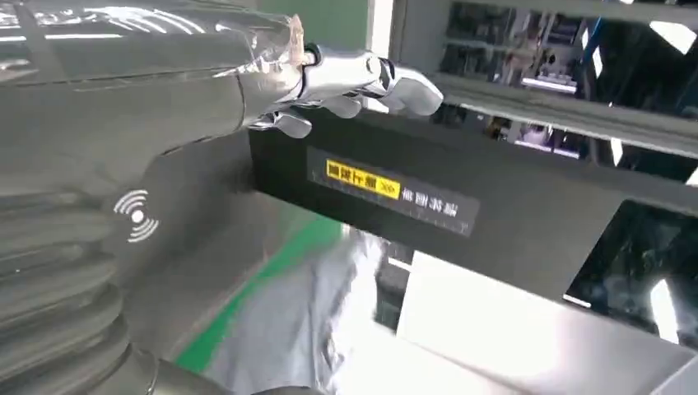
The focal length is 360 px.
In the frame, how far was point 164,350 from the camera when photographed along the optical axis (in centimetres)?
45.1

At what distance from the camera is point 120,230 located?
35.8 cm

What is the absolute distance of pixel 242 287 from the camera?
563mm

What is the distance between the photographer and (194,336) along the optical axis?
49.3 cm

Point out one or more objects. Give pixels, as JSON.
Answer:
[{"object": "black scanner post", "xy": [461, 214]}]

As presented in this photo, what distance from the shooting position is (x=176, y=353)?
469 mm
